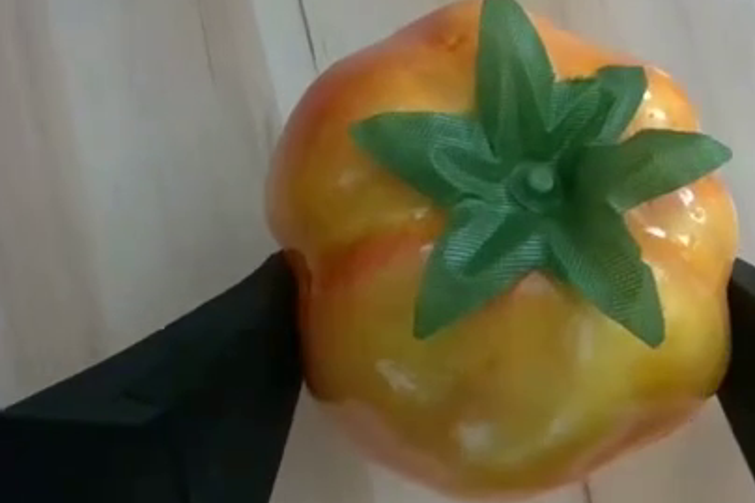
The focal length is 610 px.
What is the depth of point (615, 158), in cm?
7.9
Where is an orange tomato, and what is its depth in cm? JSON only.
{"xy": [494, 408], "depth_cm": 7.6}
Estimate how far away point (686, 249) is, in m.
0.083
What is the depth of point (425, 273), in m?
0.076
